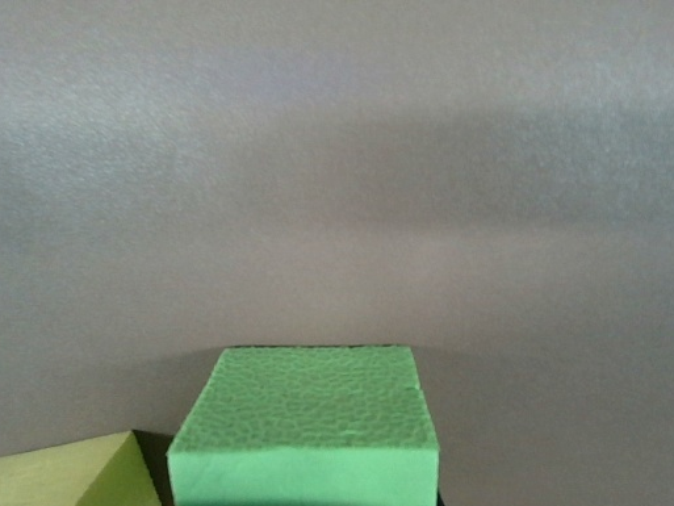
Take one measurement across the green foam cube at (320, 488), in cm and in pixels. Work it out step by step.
Physical size: about 5.9 cm
Edges: (174, 488), (436, 488)
Apparent size = 436 - 174 = 262 px
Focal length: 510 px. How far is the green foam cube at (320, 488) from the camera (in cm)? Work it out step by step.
Depth = focal length * physical size / apparent size = 510 * 5.9 / 262 = 11.5 cm
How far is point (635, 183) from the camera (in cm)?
15.2
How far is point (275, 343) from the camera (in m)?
0.168
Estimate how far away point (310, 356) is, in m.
0.159
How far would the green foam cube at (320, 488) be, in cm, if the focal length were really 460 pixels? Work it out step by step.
Depth = focal length * physical size / apparent size = 460 * 5.9 / 262 = 10.4 cm
